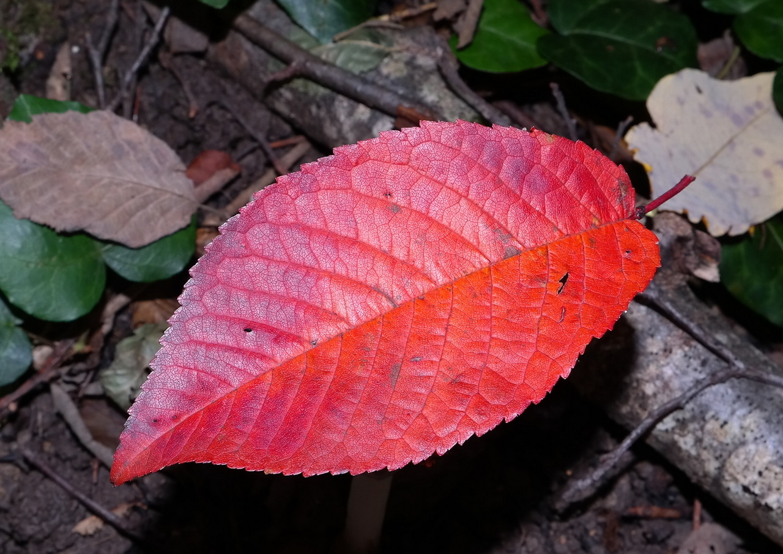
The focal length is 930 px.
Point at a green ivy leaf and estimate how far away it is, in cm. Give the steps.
Location: (153, 256)
Opposite edges: (109, 266), (195, 246)
Span in the image = √((195 - 109)² + (266 - 246)²) = 88 px
Physical span ≈ 1.7 cm
Depth = focal length × physical span / span in the image = 930 × 1.7 / 88 = 18.0 cm
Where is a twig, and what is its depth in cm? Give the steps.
Location: (330, 73)
Opposite edges: (234, 24), (441, 118)
Span in the image = √((441 - 234)² + (118 - 24)²) = 227 px
Physical span ≈ 4.6 cm
Depth = focal length × physical span / span in the image = 930 × 4.6 / 227 = 18.8 cm
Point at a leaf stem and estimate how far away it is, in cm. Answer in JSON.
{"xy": [663, 196], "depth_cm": 12.7}
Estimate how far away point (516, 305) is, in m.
0.117
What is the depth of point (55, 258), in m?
0.173
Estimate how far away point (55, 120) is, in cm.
17.6
